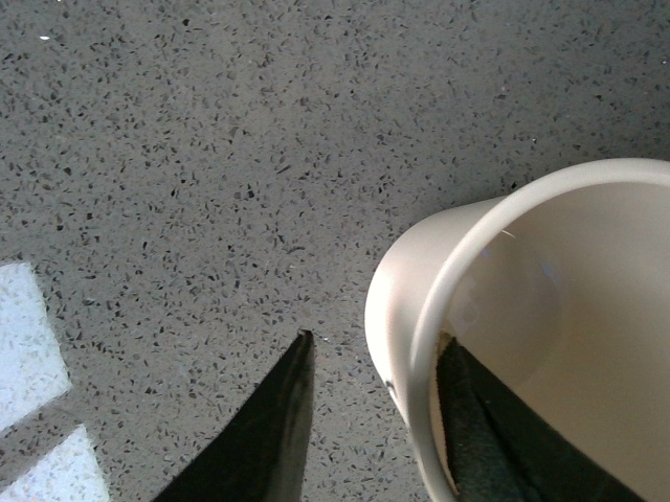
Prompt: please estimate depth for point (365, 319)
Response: 16.6 centimeters

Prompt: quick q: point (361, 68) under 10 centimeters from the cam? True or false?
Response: false

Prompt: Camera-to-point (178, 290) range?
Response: 15.9 centimeters

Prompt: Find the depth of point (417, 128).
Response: 16.5 centimeters

